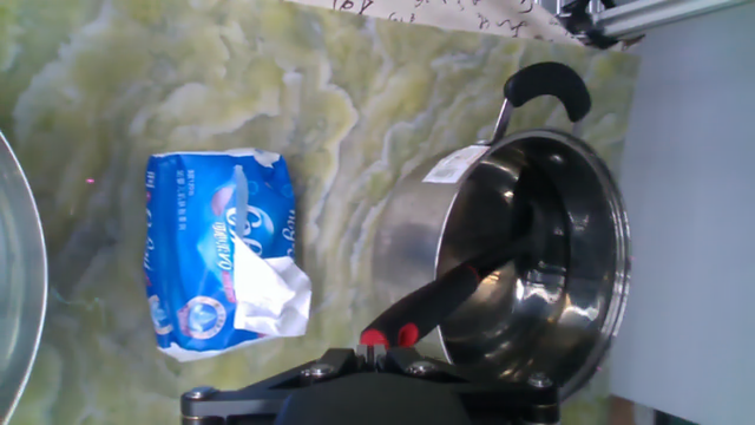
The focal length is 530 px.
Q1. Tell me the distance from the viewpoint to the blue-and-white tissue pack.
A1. 0.381 metres

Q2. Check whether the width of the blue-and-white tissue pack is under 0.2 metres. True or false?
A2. True

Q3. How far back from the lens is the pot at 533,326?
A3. 0.537 metres

